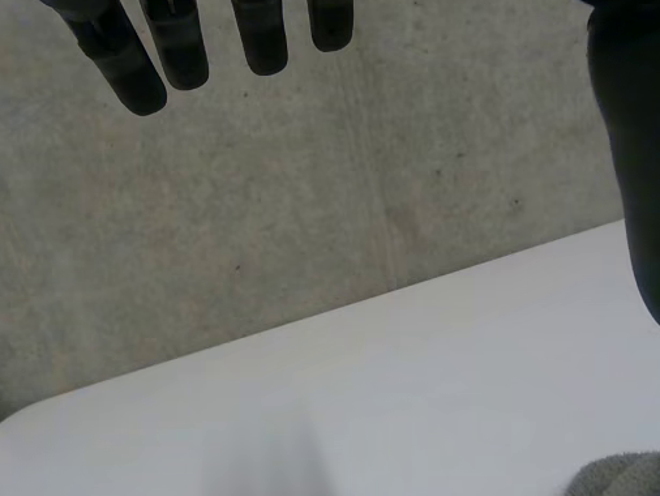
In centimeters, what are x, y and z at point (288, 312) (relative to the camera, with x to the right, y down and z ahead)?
(-5.8, 9.2, 73.5)

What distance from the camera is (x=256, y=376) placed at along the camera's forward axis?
0.606 metres

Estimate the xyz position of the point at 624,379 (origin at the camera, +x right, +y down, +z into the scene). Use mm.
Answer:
(252, 113, 431)

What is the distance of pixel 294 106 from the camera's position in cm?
66.8

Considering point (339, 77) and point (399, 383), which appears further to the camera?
point (339, 77)

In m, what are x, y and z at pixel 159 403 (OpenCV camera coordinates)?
(-0.198, 0.181, 0.603)

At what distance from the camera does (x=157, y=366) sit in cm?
70.8

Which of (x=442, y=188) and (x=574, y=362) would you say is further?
(x=442, y=188)

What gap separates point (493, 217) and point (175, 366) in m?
0.500

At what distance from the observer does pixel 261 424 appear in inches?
19.99

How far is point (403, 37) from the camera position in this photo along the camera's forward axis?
0.672 meters

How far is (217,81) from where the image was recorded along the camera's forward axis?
0.644 metres

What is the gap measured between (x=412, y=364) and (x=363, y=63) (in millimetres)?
392

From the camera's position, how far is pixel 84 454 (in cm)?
53.8

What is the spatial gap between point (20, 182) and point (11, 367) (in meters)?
0.246

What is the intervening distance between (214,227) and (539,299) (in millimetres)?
423

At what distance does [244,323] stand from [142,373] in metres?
0.149

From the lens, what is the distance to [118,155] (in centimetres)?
64.4

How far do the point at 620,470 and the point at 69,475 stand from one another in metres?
0.483

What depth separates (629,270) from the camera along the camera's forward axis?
2.056ft

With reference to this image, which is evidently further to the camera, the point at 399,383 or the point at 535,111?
the point at 535,111
